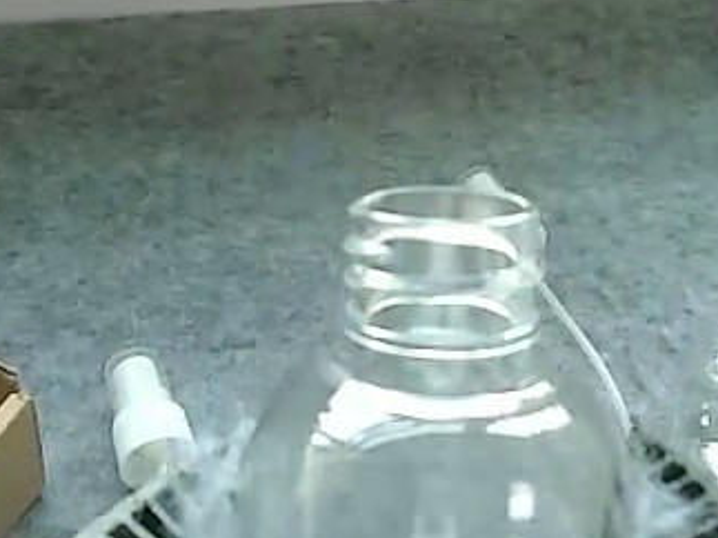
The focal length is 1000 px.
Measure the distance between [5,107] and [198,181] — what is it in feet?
0.31

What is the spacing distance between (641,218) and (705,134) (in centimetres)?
7.1

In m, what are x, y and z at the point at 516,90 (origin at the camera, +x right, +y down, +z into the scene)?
(0.070, -0.080, 0.454)

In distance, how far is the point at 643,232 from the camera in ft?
1.27

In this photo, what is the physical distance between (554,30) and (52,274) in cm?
27.4

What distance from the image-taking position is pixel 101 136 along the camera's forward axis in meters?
0.41

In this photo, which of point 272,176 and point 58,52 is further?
point 58,52

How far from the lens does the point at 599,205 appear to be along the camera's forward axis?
0.40 m

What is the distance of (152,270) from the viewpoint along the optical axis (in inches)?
13.92

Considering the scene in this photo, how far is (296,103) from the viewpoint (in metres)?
0.44

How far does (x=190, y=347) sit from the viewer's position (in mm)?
327

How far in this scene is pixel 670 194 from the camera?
1.329 ft

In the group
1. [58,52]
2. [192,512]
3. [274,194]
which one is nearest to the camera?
[192,512]

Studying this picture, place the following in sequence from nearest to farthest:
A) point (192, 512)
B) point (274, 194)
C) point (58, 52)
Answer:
1. point (192, 512)
2. point (274, 194)
3. point (58, 52)

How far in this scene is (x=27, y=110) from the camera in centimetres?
41.9

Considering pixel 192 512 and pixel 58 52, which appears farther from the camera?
pixel 58 52

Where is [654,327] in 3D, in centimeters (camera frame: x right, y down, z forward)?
(10.2, 2.0, 34.9)

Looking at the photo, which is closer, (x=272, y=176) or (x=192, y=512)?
(x=192, y=512)

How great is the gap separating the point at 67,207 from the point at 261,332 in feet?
0.32

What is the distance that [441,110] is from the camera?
0.44 metres

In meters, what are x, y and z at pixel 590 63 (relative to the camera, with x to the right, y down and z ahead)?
(0.107, -0.095, 0.473)

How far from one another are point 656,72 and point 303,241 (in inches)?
8.03

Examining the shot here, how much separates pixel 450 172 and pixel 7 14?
0.22 meters
